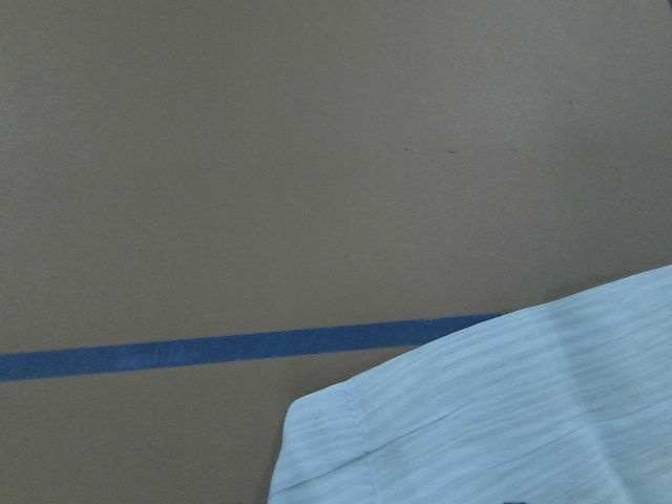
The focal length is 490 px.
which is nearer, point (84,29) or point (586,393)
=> Point (586,393) is closer.
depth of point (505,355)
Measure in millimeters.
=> Approximately 191 mm.
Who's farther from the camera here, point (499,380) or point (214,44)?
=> It's point (214,44).
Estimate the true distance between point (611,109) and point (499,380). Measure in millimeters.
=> ~148 mm
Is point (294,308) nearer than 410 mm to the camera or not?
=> Yes.
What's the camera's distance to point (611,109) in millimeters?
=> Somewhere near 237 mm.
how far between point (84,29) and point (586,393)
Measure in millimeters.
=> About 269 mm.
